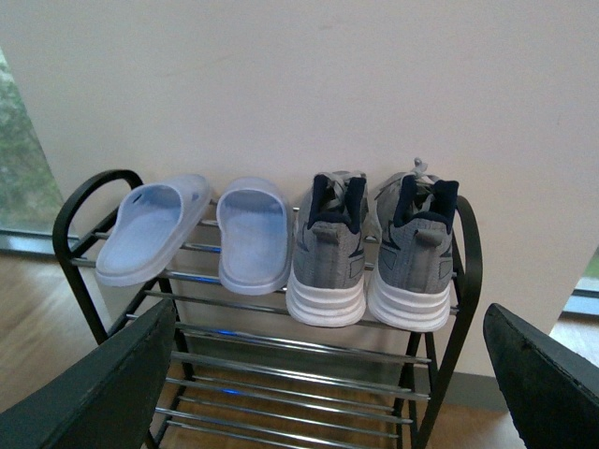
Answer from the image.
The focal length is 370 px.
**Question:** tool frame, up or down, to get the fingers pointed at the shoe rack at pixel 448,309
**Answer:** Shift down.

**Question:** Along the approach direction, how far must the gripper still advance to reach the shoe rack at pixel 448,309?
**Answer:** It's 18.8 centimetres.

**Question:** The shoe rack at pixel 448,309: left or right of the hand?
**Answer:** right

